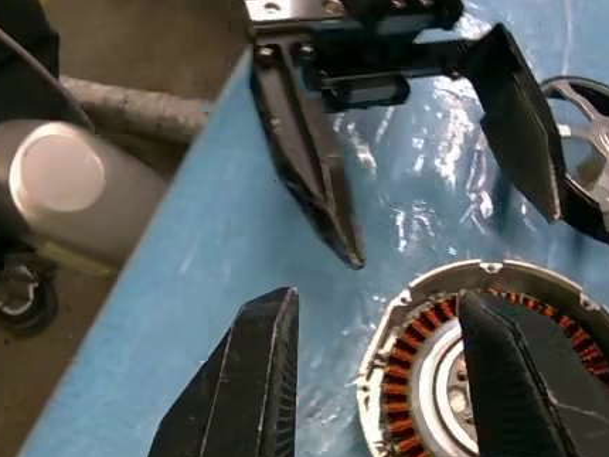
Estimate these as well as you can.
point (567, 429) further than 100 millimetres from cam no
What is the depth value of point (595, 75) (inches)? 11.1 inches
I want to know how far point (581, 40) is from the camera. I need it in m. 0.295 metres
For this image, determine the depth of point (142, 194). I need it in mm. 416 millimetres
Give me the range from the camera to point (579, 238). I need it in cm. 23.7 centimetres
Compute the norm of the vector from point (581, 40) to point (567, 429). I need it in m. 0.289 metres
